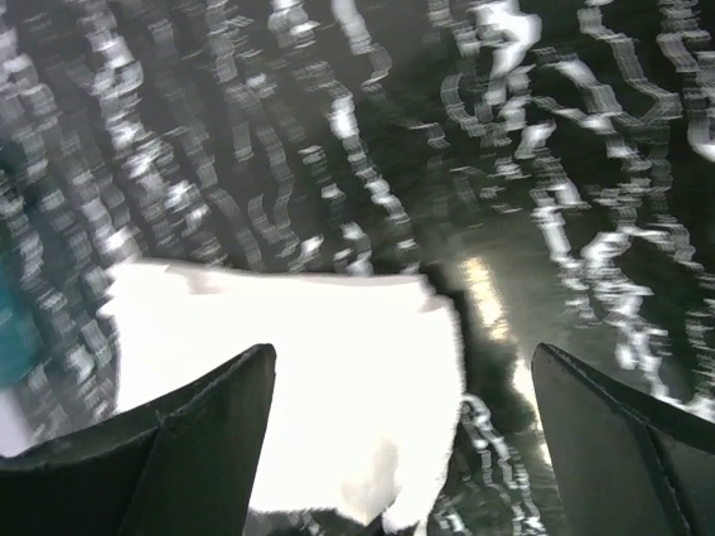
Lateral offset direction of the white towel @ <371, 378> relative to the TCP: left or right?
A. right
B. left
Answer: B
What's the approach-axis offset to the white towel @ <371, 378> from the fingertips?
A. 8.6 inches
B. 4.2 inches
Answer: B
